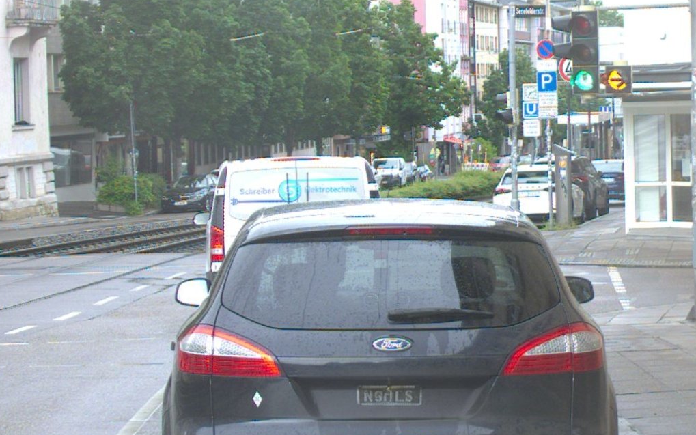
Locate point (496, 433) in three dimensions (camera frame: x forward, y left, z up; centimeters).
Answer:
(841, -53, -77)

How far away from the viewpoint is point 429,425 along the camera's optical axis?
840 cm

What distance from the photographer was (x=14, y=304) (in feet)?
105

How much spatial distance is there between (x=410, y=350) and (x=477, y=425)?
0.35 m

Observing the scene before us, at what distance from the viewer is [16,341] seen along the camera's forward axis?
24742 mm

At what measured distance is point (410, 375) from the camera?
8411 millimetres

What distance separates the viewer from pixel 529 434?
27.7 feet

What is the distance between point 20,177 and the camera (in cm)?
7695

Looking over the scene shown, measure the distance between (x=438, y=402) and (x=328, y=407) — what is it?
0.39 m

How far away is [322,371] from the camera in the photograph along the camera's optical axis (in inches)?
330

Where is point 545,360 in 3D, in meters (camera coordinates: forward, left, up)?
(8.44, -0.71, -0.51)

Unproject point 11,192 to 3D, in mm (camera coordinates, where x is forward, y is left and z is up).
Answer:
(74569, 10668, 806)

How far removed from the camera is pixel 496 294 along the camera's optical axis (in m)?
8.42

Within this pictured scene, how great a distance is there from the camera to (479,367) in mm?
8390
